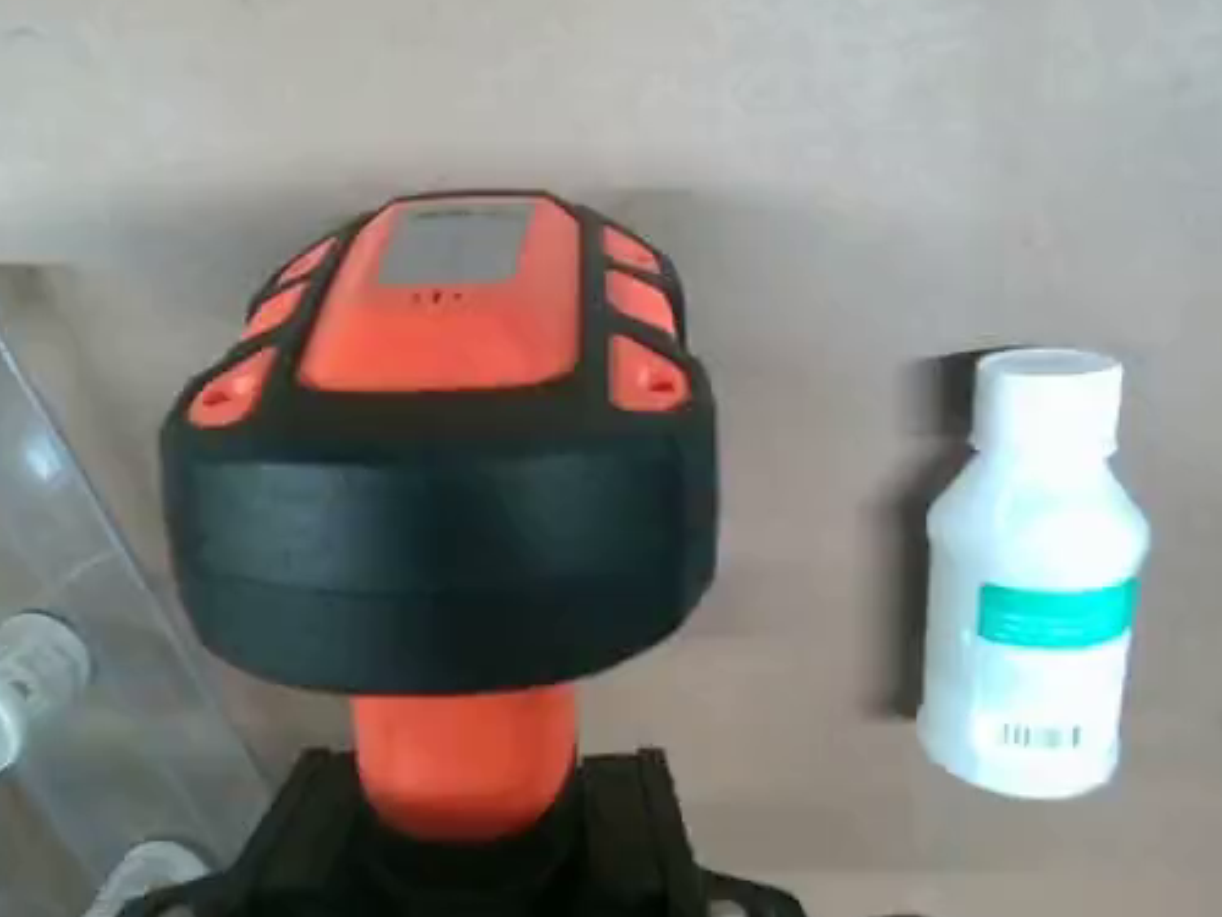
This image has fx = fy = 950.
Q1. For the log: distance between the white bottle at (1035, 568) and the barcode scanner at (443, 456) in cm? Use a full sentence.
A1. distance from the white bottle to the barcode scanner is roughly 16.8 centimeters

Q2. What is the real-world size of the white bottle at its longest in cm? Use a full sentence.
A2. Along its longest axis, the white bottle measures 10.2 centimeters.

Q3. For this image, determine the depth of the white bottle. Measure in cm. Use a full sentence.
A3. Along the camera's viewing axis, the white bottle is 20.2 centimeters out.

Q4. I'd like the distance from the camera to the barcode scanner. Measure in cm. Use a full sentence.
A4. Measured from the camera, the barcode scanner is 8.1 centimeters away.

